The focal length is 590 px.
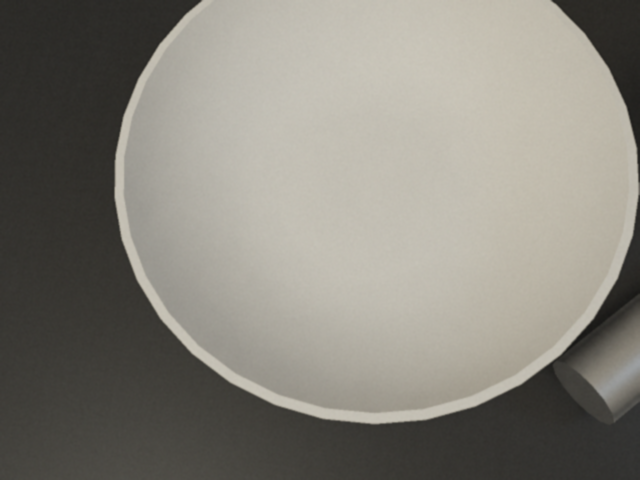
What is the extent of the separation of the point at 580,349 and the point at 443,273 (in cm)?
5.5

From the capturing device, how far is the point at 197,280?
0.215 m

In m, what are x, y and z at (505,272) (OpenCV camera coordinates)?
(0.069, 0.012, 0.221)

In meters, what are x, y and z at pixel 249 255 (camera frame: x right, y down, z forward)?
(-0.028, 0.006, 0.233)

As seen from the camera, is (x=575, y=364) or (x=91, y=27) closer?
(x=575, y=364)

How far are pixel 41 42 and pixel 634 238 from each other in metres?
0.272

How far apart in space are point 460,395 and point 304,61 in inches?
5.86

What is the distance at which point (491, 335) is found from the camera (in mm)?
205

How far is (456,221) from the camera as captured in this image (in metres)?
0.236

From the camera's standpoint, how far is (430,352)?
20.9cm

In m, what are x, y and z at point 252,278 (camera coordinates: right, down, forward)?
(-0.026, 0.015, 0.228)

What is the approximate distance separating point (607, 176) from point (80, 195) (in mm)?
207

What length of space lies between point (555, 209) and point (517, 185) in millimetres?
19

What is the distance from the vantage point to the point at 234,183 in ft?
0.792

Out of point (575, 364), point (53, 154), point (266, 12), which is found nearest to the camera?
point (575, 364)

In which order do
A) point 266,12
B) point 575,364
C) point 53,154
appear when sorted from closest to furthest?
1. point 575,364
2. point 266,12
3. point 53,154

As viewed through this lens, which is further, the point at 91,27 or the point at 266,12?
the point at 91,27

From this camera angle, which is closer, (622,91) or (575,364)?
(575,364)

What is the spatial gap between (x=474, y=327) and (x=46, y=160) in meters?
0.192

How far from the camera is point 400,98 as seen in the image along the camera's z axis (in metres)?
0.252

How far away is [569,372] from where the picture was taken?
206 mm

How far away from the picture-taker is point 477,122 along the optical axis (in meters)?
0.243

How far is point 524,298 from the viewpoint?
209mm
